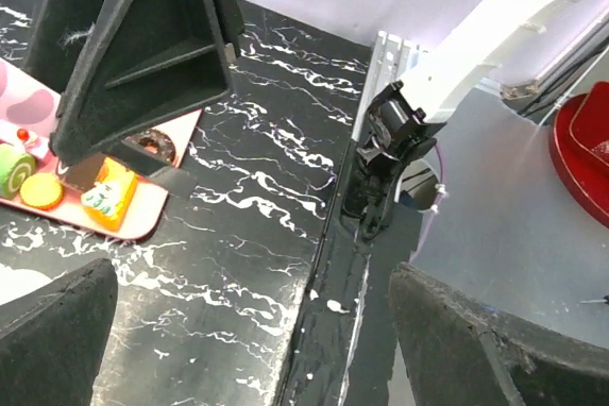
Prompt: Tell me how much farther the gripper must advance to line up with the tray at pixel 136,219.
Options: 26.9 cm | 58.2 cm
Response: 26.9 cm

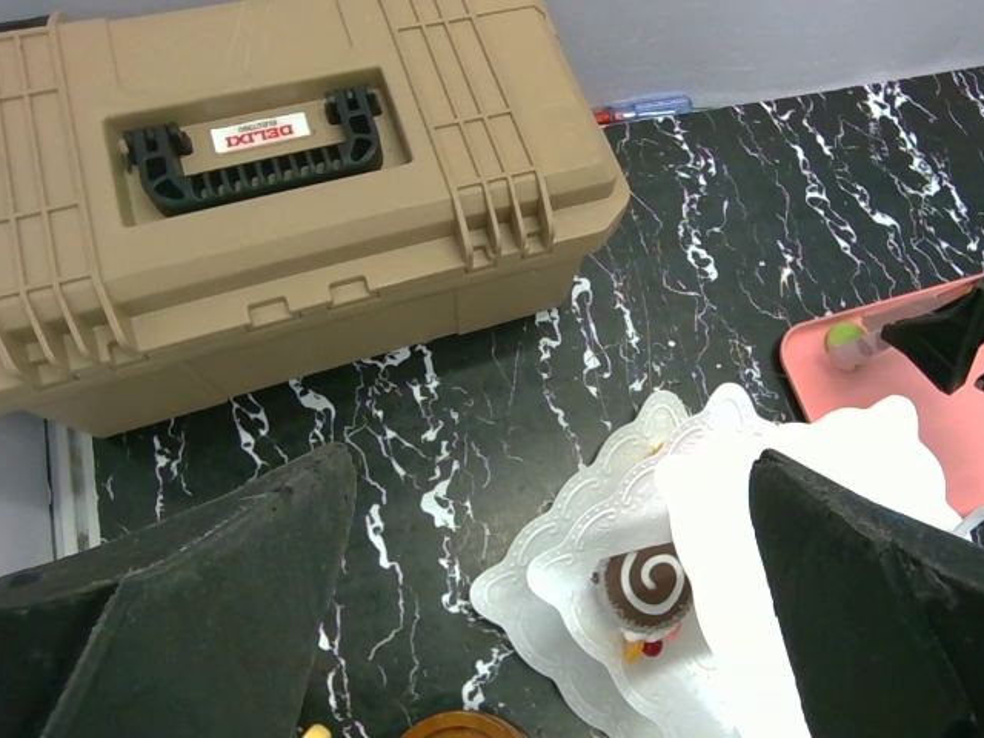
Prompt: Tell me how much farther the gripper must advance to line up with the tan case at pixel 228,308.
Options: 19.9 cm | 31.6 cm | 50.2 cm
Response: 19.9 cm

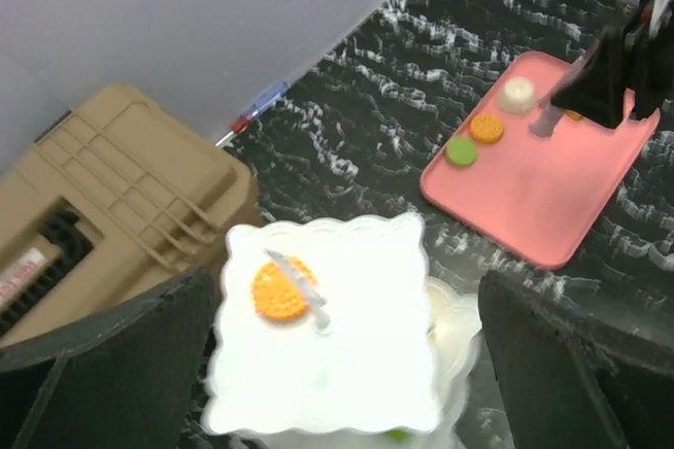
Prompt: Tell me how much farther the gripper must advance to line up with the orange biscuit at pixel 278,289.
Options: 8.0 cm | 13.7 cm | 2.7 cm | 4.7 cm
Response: 8.0 cm

